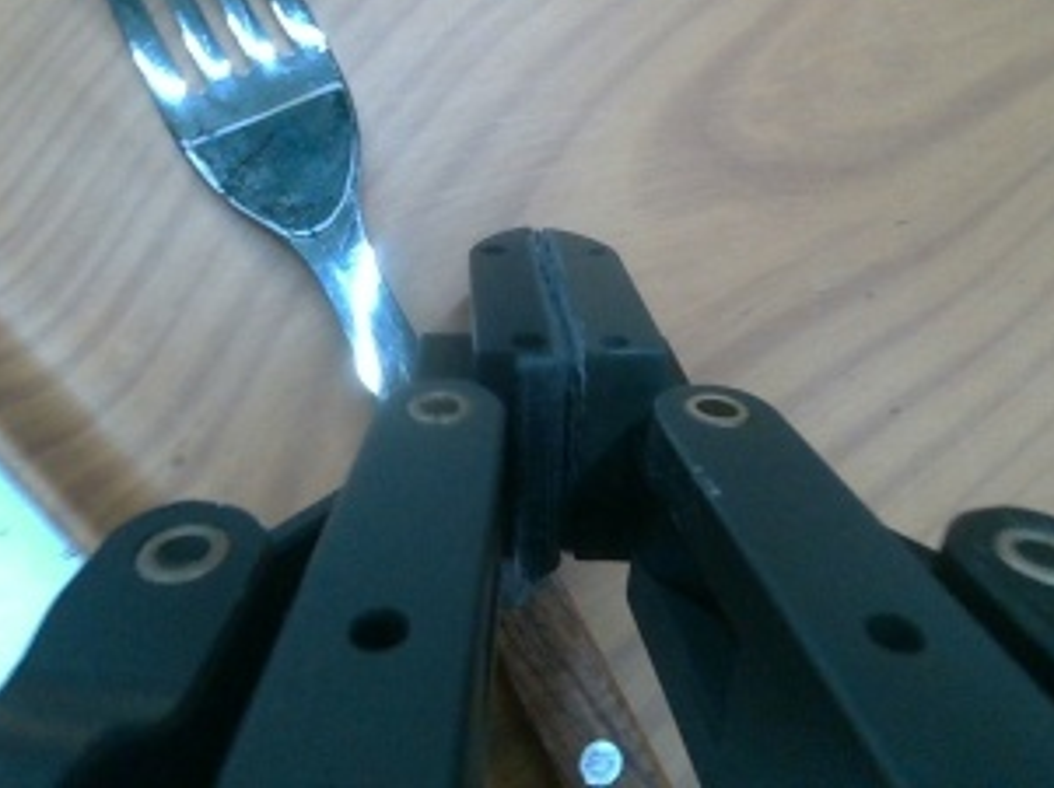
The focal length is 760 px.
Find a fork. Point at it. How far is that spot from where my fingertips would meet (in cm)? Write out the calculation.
Where the fingertips would meet: pixel (517, 335), depth ≈ 10.8 cm
Fork: pixel (257, 110), depth ≈ 10.3 cm
Ahead = object depth - fingertip depth = 10.3 - 10.8 = -0.5 cm
Right of the fingertips ≈ -3.6 cm
Down from the fingertips ≈ -3.1 cm
Total distance = √(ahead² + right² + down²) = √((-0.5)² + (-3.6)² + (-3.1)²) = 4.8 cm
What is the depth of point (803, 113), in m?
0.12
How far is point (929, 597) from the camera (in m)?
0.06
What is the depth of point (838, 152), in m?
0.12
